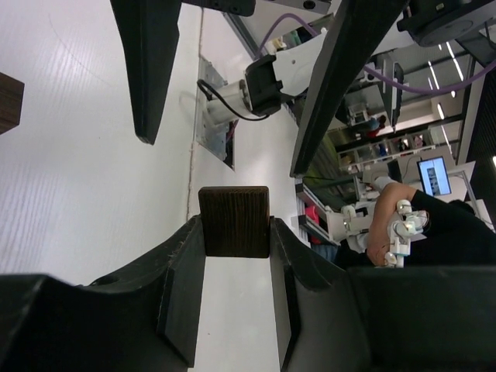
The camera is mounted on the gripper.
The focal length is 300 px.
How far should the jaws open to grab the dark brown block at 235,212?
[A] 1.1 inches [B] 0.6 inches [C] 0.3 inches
A
